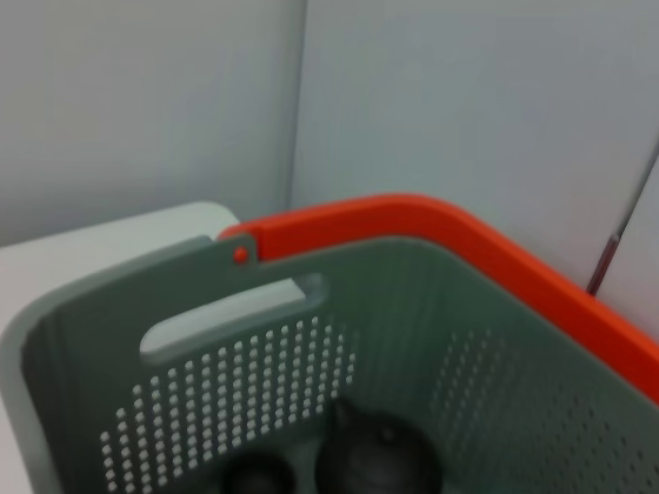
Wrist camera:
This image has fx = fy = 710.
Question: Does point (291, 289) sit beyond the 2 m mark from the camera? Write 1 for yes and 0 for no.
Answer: 0

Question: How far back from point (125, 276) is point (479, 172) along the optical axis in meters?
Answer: 0.196 m

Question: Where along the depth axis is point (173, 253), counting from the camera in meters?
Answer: 0.346 m

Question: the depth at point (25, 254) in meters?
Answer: 0.627 m

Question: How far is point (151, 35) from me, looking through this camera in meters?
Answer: 0.623 m

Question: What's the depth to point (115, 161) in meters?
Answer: 0.677 m

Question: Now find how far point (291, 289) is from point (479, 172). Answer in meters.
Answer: 0.204 m

